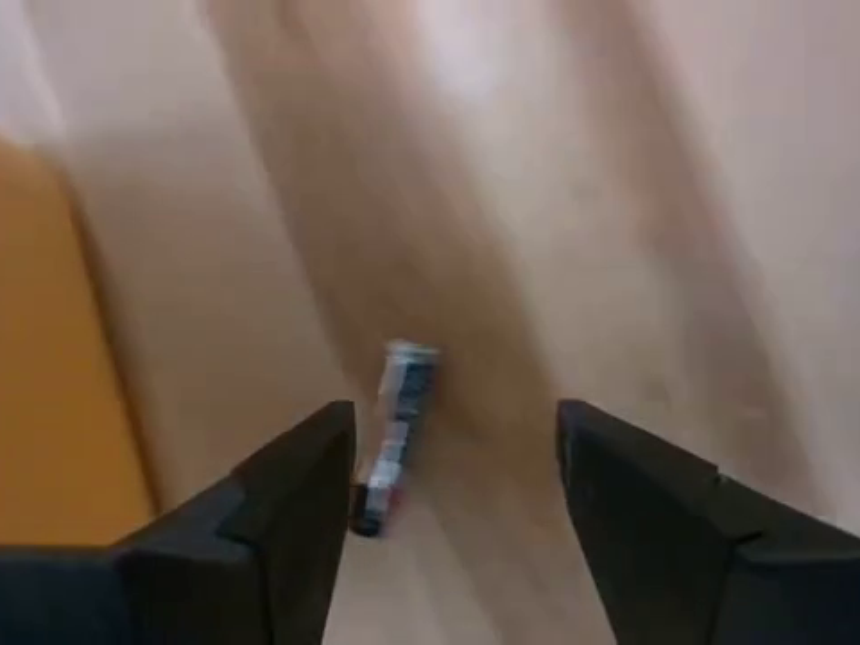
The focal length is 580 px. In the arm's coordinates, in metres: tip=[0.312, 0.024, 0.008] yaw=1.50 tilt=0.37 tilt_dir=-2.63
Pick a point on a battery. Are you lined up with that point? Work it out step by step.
Battery: pixel (391, 430)
Where the gripper would land: (476, 408)
Gap right in the picture ~ -0.019 m
Gap up in the picture ~ -0.005 m
Picture right, in the arm's axes = (cos(yaw), sin(yaw)) = (cos(1.50), sin(1.50)) = (0.071, 0.997)
Picture up, in the arm's axes = (-sin(yaw), cos(yaw)) = (-0.997, 0.071)
Move = gap right * picture right + gap up * picture up = -0.019 * (0.071, 0.997) + (-0.005) * (-0.997, 0.071) = (0.004, -0.019) m
Goal = tip + move = (0.312, 0.024) + (0.004, -0.019) = (0.316, 0.005) m
Distance to move = sqrt(0.004**2 + (-0.019)**2) = 0.019 m
Lined up (within 0.02 m)? 0.019 < 0.02, so yes
